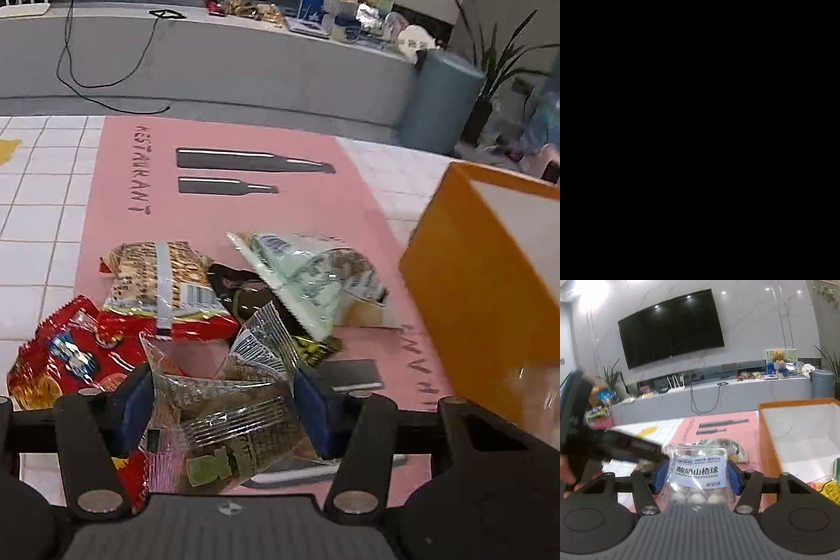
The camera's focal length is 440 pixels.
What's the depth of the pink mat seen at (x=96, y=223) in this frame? The camera is separated from the pink mat seen at (x=96, y=223) by 32.7cm.
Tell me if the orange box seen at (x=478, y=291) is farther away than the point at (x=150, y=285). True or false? true
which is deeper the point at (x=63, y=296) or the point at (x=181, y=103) In terms of distance to the camera, between the point at (x=63, y=296) and the point at (x=181, y=103) the larger belongs to the point at (x=181, y=103).
